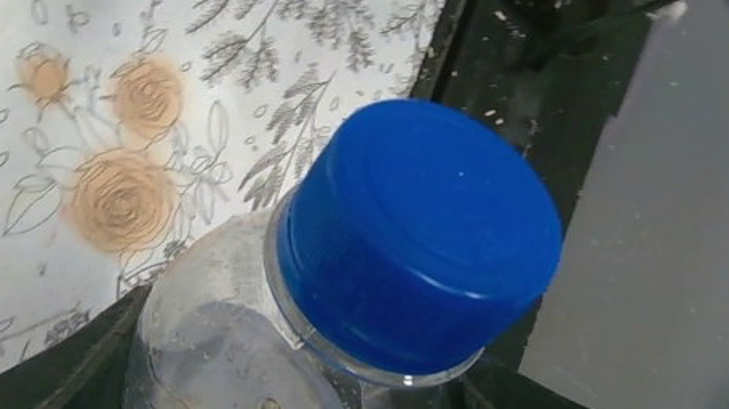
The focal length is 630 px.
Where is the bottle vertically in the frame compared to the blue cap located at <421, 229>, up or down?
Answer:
Down.
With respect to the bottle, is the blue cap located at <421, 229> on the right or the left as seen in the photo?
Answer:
Right.
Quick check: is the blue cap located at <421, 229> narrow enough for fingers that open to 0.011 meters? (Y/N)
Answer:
N.
